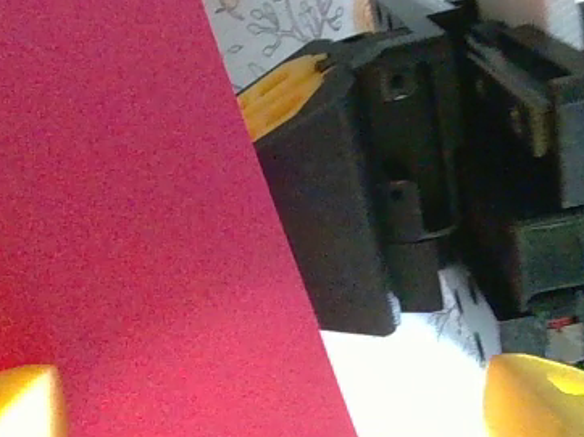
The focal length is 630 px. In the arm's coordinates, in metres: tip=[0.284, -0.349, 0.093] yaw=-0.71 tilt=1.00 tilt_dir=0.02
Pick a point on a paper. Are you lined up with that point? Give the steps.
Paper: pixel (4, 173)
Where the gripper would land if lowered straight down: (223, 383)
Offset right in the image ≈ -0.033 m
Offset up in the image ≈ 0.032 m
Image right, in the arm's axes = (cos(yaw), sin(yaw)) = (cos(-0.71), sin(-0.71)) = (0.758, -0.652)
Image up, in the arm's axes = (-sin(yaw), cos(yaw)) = (0.652, 0.758)
Move = offset right × image right + offset up × image up = -0.033 × (0.758, -0.652) + 0.032 × (0.652, 0.758) = (-0.004, 0.046) m
New position = tip + move = (0.284, -0.349) + (-0.004, 0.046) = (0.280, -0.303) m
Length of the move = √((-0.004)² + 0.046²) = 0.046 m
Lined up (within 0.02 m)? 0.046 ≥ 0.02, so no
